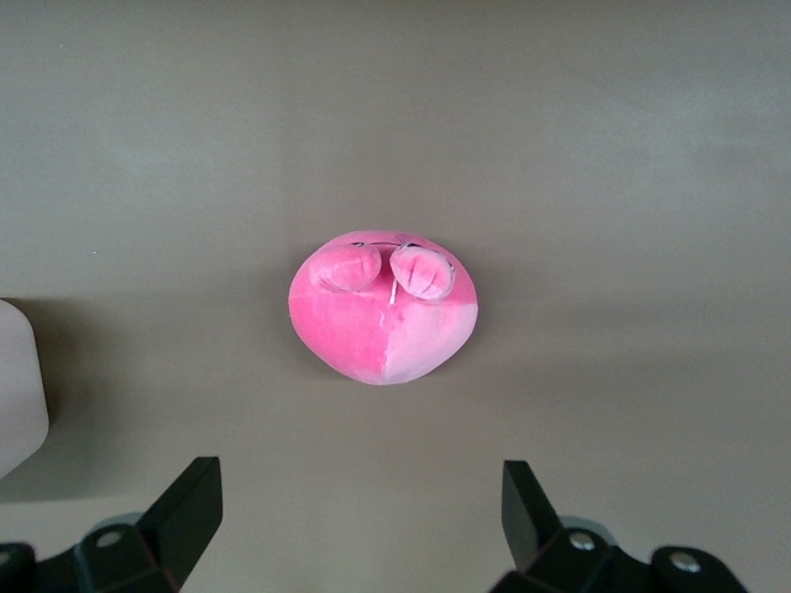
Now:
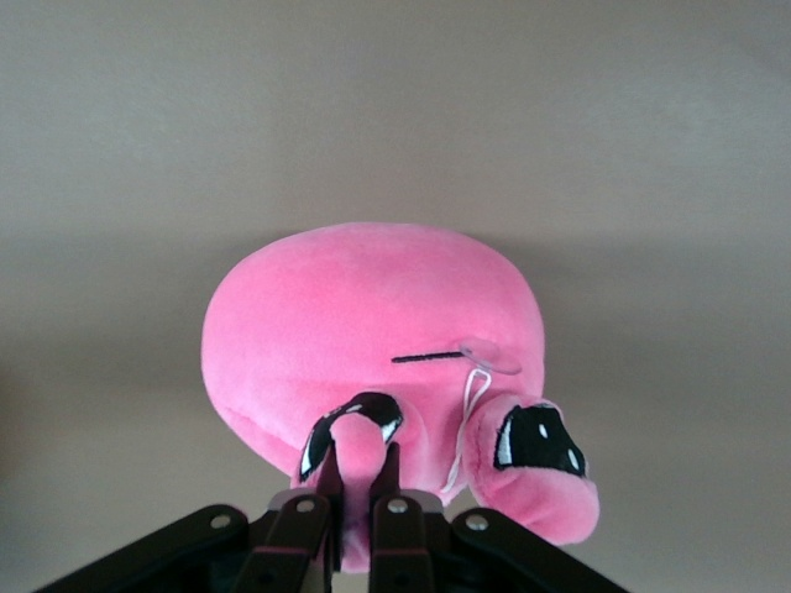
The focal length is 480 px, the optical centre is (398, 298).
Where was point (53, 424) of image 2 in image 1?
[139, 350]
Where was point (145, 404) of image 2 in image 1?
[201, 332]
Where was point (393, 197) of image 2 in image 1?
[361, 178]
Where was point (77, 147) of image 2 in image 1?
[159, 159]
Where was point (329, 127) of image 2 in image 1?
[318, 137]
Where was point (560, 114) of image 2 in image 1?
[463, 119]
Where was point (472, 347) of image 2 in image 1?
[400, 239]
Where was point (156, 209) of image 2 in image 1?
[209, 196]
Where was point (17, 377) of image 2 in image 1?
[116, 317]
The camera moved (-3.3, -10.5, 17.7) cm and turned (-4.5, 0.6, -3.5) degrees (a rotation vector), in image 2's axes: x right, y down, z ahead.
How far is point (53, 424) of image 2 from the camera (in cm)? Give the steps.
Match in image 1: (139, 350)
Lens distortion: small
With the camera's turn undone = (139, 350) rotated by (4.5, -0.6, 3.5) degrees = (132, 296)
Parallax in y = 296 - 424 = -128 px
Pixels from centre = 296 - 298 = -2 px
Depth = (focal length · move down - pixels from centre · move ahead) / parallax = (480 · (-10.5) - (-2) · 17.7) / (-128) = (-5040 - (-35.4)) / (-128) = -5004.6 / (-128) = 39.1 cm
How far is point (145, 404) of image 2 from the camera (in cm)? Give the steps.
Match in image 1: (201, 332)
Lens distortion: small
With the camera's turn undone = (201, 332) rotated by (4.5, -0.6, 3.5) degrees = (195, 282)
Parallax in y = 282 - 404 = -122 px
Pixels from centre = 282 - 298 = -16 px
Depth = (focal length · move down - pixels from centre · move ahead) / parallax = (480 · (-10.5) - (-16) · 17.7) / (-122) = (-5040 - (-283.2)) / (-122) = -4756.8 / (-122) = 39.0 cm
